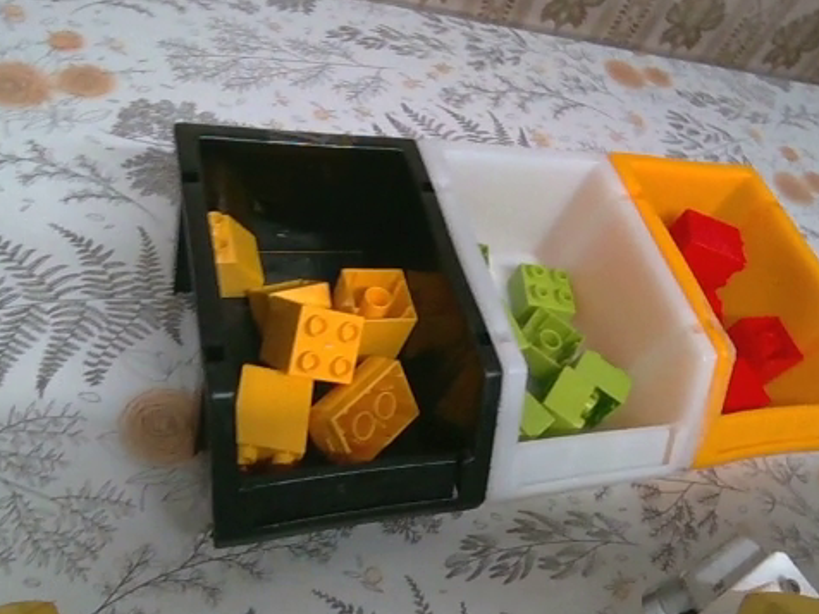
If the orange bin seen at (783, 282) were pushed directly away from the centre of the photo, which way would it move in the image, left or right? Right
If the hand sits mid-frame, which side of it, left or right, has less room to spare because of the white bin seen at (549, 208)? Right
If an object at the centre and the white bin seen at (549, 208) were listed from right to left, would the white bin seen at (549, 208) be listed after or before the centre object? Before
